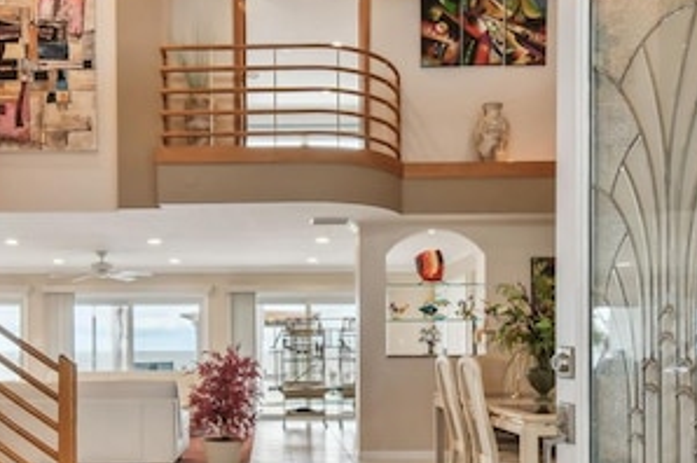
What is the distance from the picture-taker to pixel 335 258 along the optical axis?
10054 mm

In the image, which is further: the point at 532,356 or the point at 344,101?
the point at 344,101

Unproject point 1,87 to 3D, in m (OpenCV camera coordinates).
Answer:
(-2.91, -1.18, 5.67)

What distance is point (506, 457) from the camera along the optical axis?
3888 millimetres

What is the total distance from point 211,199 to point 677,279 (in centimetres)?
445

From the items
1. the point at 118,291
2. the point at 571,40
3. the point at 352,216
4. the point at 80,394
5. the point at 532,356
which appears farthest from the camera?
the point at 118,291

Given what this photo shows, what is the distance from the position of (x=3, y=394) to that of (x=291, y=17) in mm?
4554

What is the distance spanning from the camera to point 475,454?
4.28 m

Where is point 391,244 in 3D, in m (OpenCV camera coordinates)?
(0.38, 0.15, 6.73)

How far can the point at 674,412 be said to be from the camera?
1.41 metres

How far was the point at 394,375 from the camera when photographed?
21.2 ft

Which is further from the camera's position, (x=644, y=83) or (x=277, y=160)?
(x=277, y=160)

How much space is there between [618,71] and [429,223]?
16.1 feet

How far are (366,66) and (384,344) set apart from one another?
2.57 meters

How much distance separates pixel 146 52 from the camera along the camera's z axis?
585cm

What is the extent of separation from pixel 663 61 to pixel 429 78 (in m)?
5.41

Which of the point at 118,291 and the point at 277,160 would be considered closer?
the point at 277,160

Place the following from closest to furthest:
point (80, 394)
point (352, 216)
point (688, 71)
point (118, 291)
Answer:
point (688, 71), point (80, 394), point (352, 216), point (118, 291)

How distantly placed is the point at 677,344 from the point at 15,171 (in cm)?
552

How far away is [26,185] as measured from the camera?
5.65m

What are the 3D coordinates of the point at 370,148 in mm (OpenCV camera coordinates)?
(157, -676, 6063)

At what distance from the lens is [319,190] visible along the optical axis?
548 centimetres

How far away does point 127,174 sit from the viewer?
223 inches
